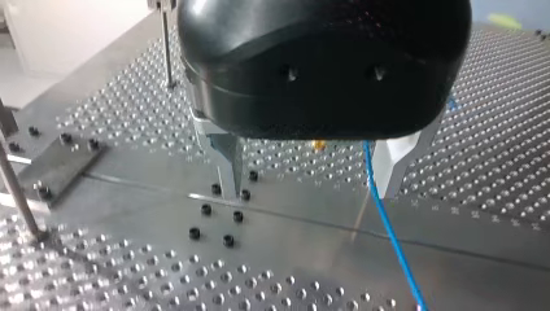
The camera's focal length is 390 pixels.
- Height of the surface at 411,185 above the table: 0.0 cm.
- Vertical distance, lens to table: 27.0 cm.
